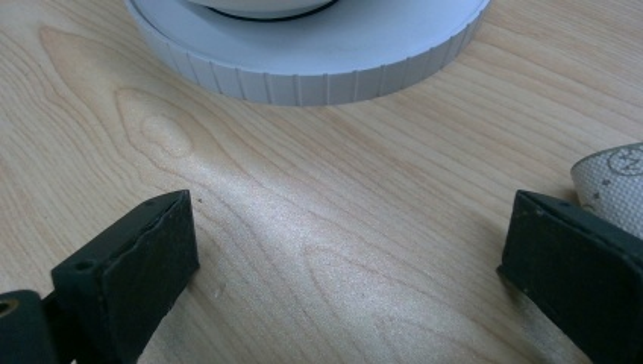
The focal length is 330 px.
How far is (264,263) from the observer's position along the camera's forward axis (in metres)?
0.10

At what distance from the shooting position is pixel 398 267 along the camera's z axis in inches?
3.77

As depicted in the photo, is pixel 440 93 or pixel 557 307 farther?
pixel 440 93

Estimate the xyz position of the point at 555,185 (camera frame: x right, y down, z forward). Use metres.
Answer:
(0.077, 0.001, 0.108)

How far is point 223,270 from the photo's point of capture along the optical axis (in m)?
0.10

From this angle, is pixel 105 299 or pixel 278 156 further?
pixel 278 156

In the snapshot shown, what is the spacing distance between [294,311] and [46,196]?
0.295 feet

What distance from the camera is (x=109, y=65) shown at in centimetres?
13.4

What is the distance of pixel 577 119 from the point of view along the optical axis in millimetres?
120

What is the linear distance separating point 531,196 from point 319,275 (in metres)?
0.06

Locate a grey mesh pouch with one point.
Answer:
[614, 182]

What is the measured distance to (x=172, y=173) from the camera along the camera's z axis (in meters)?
0.11

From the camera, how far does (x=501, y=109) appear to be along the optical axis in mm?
122

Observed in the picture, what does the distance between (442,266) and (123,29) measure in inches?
6.31

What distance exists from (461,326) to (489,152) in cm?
5.9

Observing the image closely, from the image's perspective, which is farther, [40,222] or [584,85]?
[584,85]

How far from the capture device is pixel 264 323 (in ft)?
0.29

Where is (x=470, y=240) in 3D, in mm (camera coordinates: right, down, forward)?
(45, 18, 99)
